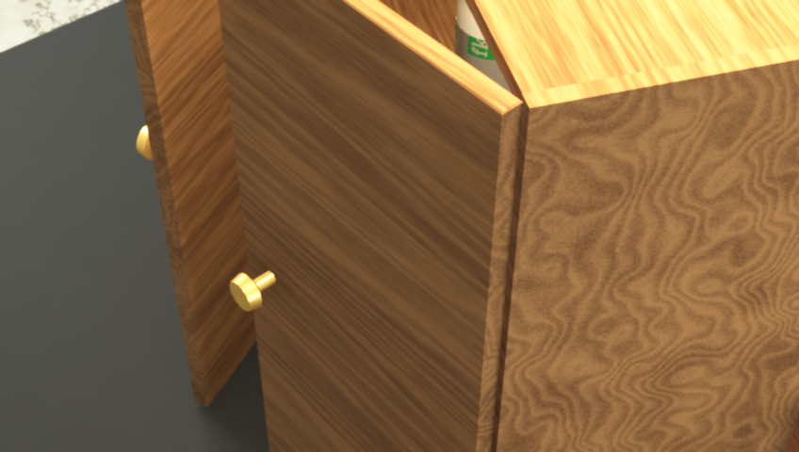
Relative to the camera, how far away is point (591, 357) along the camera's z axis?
31.66 inches

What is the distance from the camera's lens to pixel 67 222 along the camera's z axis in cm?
141.0

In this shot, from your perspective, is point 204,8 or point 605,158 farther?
point 204,8

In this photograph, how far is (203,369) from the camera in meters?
1.205

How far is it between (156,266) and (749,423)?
0.671m

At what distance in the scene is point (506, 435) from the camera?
33.05 inches

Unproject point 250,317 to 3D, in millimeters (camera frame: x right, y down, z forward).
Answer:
(-139, 86, 1265)

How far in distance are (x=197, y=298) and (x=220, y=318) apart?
6.4cm

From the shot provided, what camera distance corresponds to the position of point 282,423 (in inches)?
43.21

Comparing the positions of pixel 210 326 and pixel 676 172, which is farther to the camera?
pixel 210 326

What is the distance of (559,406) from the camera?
832 millimetres

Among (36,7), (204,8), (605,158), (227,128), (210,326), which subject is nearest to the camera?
(605,158)

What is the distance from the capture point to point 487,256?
28.24 inches

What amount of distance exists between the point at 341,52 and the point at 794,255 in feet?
0.946

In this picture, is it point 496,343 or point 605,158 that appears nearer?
point 605,158

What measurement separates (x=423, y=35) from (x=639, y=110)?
114 millimetres

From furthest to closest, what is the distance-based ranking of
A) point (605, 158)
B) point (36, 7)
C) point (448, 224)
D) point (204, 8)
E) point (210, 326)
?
point (36, 7) → point (210, 326) → point (204, 8) → point (448, 224) → point (605, 158)

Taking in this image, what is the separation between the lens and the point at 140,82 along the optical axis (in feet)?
3.184

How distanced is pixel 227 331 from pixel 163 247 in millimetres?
196

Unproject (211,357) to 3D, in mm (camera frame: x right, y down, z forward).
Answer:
(-168, 118, 1213)

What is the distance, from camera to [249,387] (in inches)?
49.74

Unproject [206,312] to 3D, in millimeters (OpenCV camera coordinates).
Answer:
(-166, 74, 1172)

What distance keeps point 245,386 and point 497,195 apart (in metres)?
0.634
